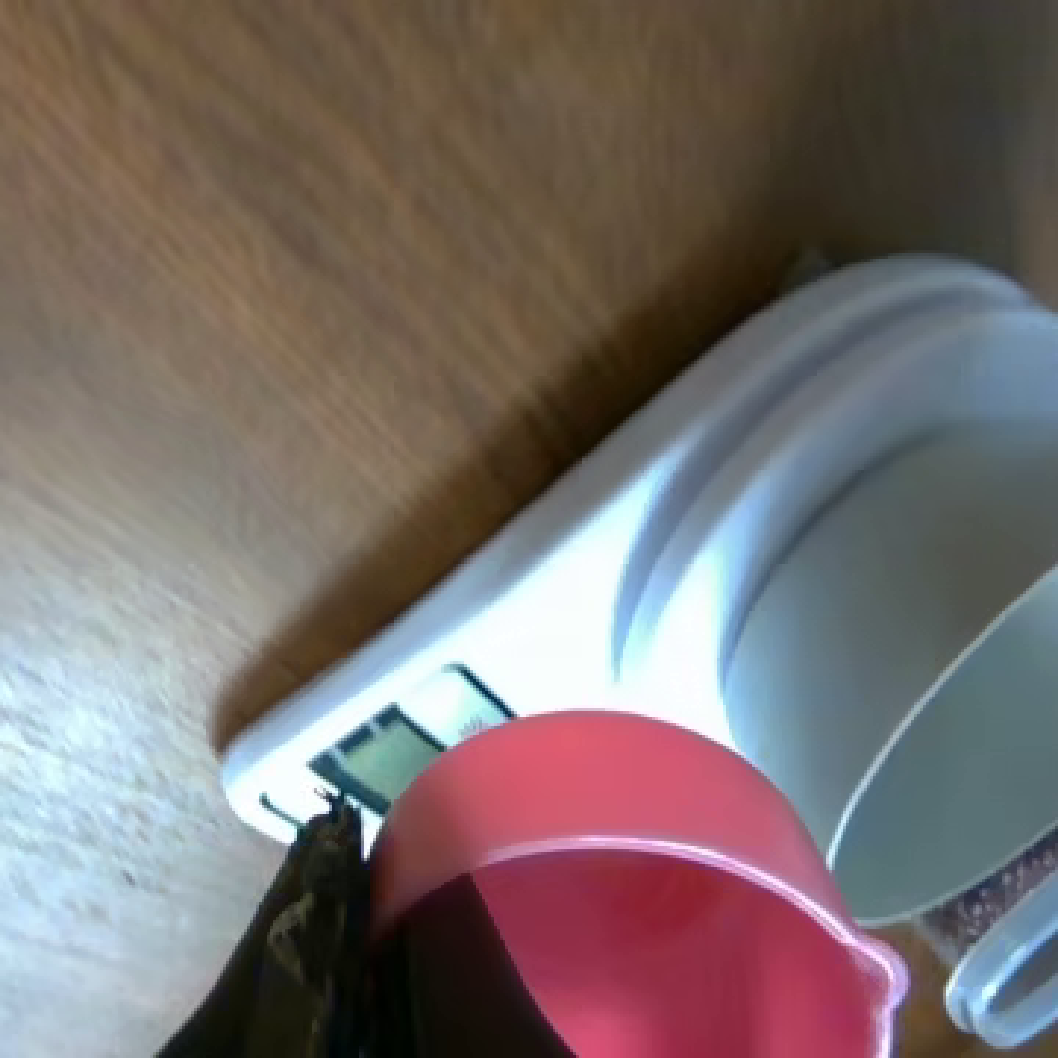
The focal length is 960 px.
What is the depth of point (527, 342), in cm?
19.8
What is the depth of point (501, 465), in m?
0.213
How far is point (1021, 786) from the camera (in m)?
0.245
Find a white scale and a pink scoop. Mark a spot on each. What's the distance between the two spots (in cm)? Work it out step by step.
White scale: pixel (580, 618), depth: about 21.4 cm
Pink scoop: pixel (683, 906), depth: about 8.8 cm
Difference across the image: about 2.1 cm
Depth difference = 21.4 - 8.8 = 12.6 cm
Straight-line distance = sqrt(difference across the image^2 + depth difference^2) = sqrt(2.1^2 + 12.6^2) = 12.8 cm
